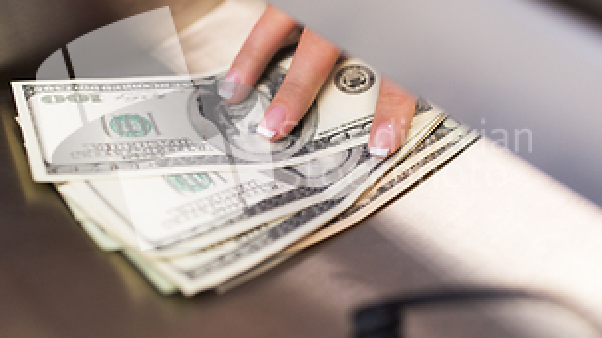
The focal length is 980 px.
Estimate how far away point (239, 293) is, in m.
0.31
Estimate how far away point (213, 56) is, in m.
0.40
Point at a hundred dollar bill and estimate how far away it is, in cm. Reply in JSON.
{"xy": [187, 126], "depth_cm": 36.4}
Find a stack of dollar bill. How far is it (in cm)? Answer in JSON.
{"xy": [219, 169], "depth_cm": 34.9}
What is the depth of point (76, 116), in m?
0.36
